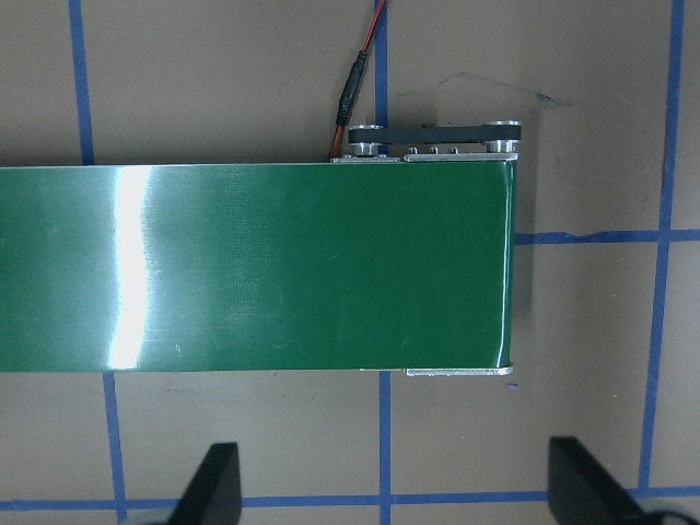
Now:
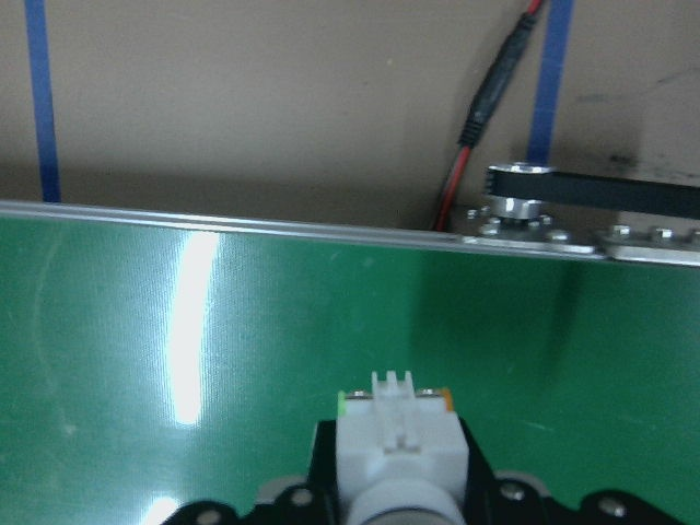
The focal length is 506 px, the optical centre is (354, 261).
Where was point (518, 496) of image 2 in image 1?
on the gripper
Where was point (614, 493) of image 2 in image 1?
on the gripper
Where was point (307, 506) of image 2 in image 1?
on the gripper
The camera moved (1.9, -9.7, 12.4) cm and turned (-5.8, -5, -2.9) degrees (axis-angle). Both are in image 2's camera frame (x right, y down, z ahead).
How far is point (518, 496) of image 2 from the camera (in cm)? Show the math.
Same point in image 1: it moves with the camera, so can't triangulate
Depth ≈ 11.1 cm
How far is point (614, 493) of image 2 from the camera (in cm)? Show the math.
Same point in image 1: it moves with the camera, so can't triangulate
Depth ≈ 11.0 cm
